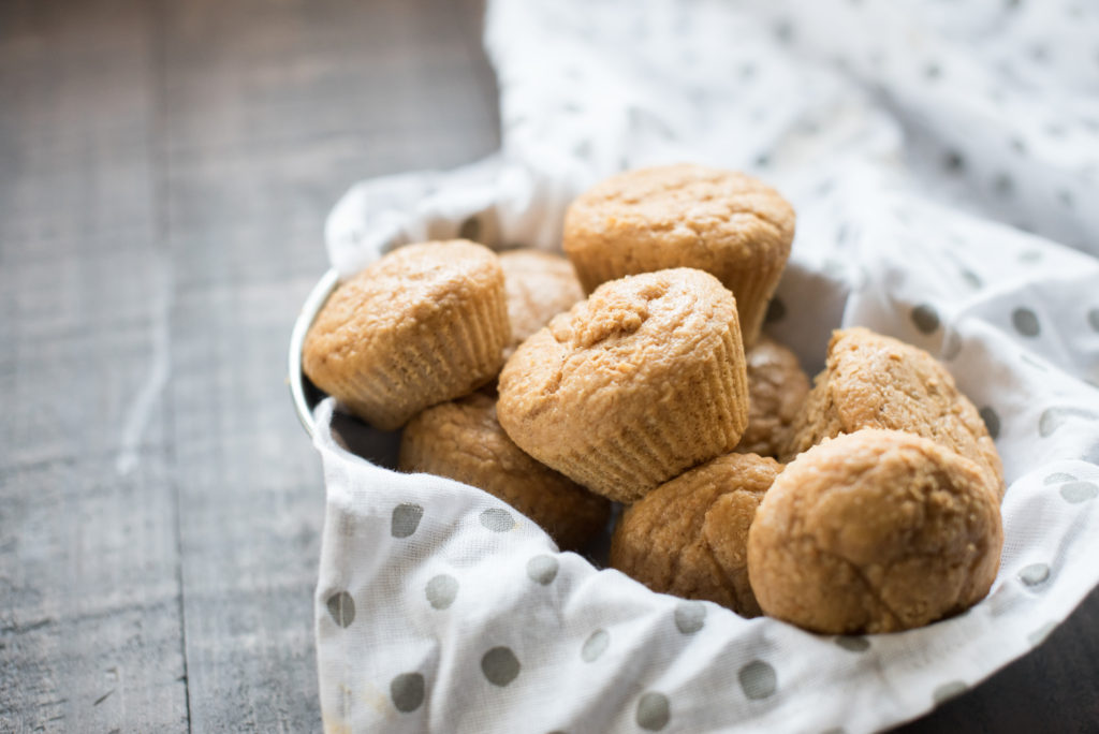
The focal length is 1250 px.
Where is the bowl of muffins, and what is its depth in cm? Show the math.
Pixel: (670, 407)
Edges: (323, 280), (999, 533)
Apparent size = sqrt((999 - 323)^2 + (533 - 280)^2) = 722 px
Real size ≈ 20.7 cm
Depth = focal length * real size / apparent size = 1250 * 20.7 / 722 = 35.8 cm
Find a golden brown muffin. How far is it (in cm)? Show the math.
Pixel: (632, 382)
Edges: (515, 442), (737, 327)
Apparent size = sqrt((737 - 515)^2 + (442 - 327)^2) = 250 px
Real size ≈ 6.9 cm
Depth = focal length * real size / apparent size = 1250 * 6.9 / 250 = 34.5 cm
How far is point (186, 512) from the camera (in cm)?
44.3
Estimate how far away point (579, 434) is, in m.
0.343
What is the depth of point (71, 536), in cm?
43.5
